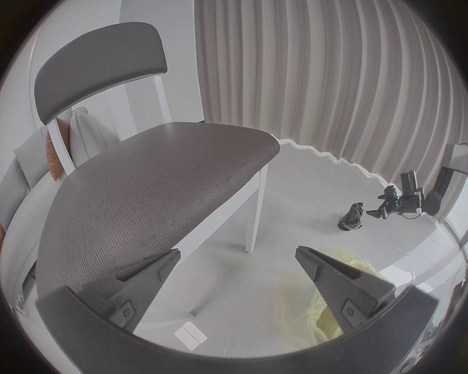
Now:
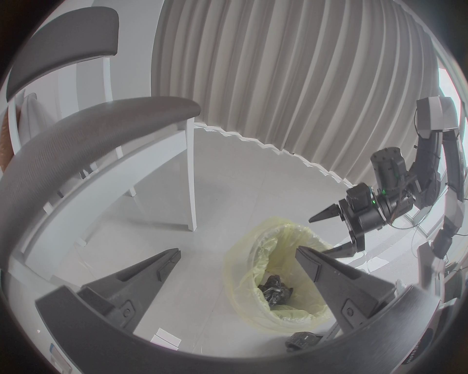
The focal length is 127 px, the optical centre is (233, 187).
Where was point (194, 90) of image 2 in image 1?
[243, 95]
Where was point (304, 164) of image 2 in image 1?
[364, 174]
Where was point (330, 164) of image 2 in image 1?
[391, 175]
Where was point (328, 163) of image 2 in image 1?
[389, 174]
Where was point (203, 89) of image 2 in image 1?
[252, 97]
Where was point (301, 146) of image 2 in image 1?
[361, 155]
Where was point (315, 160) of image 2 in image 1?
[375, 170]
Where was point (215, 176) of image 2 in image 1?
[272, 190]
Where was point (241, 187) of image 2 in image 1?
[299, 204]
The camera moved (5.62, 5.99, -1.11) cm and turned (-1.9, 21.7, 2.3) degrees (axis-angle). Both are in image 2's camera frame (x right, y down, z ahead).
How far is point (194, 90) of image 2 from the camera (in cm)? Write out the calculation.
Match in image 1: (243, 95)
Lens distortion: too large to triangulate
Depth ≈ 117.1 cm
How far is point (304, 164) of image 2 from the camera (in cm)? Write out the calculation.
Match in image 1: (364, 174)
Lens distortion: too large to triangulate
Depth ≈ 123.2 cm
